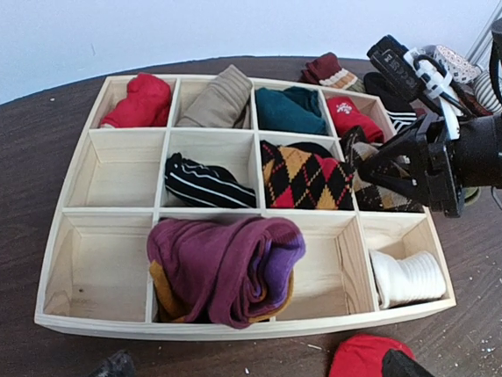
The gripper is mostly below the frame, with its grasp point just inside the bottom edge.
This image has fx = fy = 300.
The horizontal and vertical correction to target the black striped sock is 0.047 metres left and 0.010 metres up.
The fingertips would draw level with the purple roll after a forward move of 0.078 metres.
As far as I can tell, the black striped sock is 0.245 metres from the camera.
